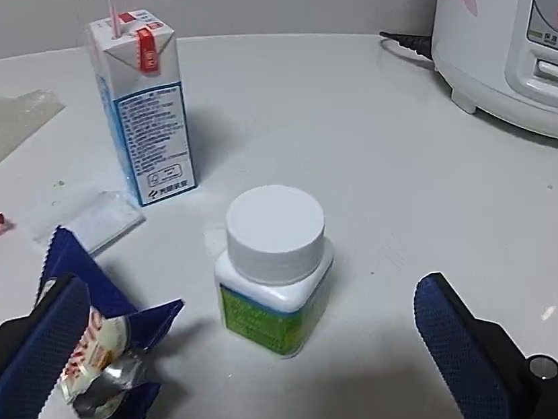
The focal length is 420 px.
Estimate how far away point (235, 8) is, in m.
0.497
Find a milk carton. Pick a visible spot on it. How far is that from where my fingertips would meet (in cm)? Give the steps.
Where the fingertips would meet: pixel (258, 280), depth ≈ 12.9 cm
Milk carton: pixel (138, 80), depth ≈ 21.5 cm
Ahead = object depth − fingertip depth = 21.5 − 12.9 = 8.6 cm
Right of the fingertips ≈ -6.4 cm
Down from the fingertips ≈ -8.2 cm
Distance = √(ahead² + right² + down²) = √(8.6² + (-6.4)² + (-8.2)²) = 13.5 cm
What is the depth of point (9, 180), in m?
0.284
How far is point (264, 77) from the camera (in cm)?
41.1
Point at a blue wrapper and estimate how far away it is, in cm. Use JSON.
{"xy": [120, 399], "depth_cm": 12.9}
